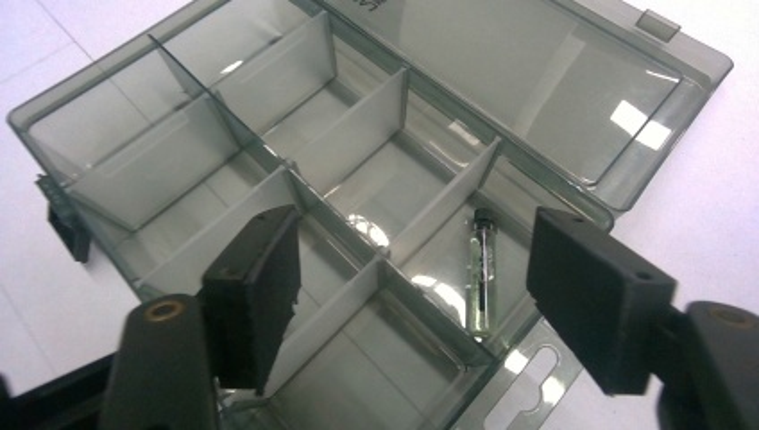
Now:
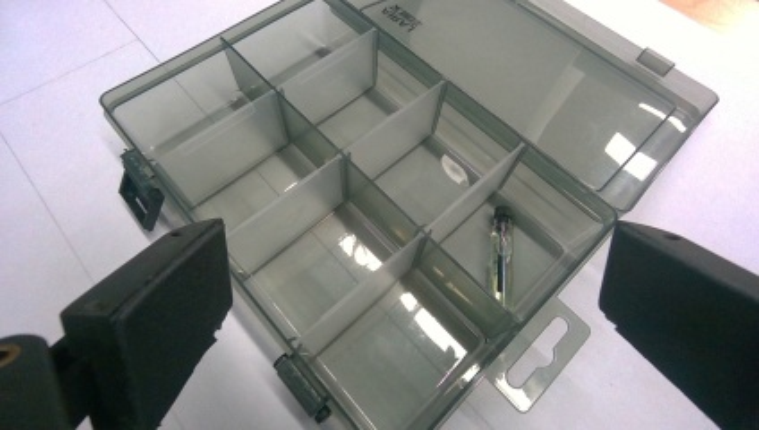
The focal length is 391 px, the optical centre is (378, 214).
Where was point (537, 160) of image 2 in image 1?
[517, 155]
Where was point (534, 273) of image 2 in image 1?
[522, 284]
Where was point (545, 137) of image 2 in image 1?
[532, 122]
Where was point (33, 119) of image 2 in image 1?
out of view
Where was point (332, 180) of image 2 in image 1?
[279, 193]
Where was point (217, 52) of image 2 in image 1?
[149, 52]
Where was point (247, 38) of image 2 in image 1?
[182, 34]
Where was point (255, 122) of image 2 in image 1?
[192, 131]
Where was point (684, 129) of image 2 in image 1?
[693, 104]
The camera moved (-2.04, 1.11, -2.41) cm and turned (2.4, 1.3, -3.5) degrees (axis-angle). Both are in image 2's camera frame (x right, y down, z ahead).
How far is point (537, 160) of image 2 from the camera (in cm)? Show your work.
Match in image 1: (517, 155)
Lens distortion: small
Without the rotation = (517, 155) rotated by (-2.4, -1.3, 3.5) degrees = (509, 180)
Shift in x = 509 − 537 = -28 px
Pixels from centre = 509 − 378 = 131 px
Depth = (focal length × move right − pixels from centre × move ahead) / shift = (391 × (-2.04) − 131 × (-2.41)) / (-28) = (-797.64 − (-315.71)) / (-28) = -481.93 / (-28) = 17.2 cm
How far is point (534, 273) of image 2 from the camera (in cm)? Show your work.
Match in image 1: (522, 284)
Lens distortion: small
Without the rotation = (522, 284) rotated by (-2.4, -1.3, 3.5) degrees = (508, 309)
Shift in y = 309 − 273 = 36 px
Pixels from centre = 309 − 214 = 95 px
Depth = (focal length × move down − pixels from centre × move ahead) / shift = (391 × 1.11 − 95 × (-2.41)) / 36 = (434.01 − (-228.95)) / 36 = 662.96 / 36 = 18.4 cm
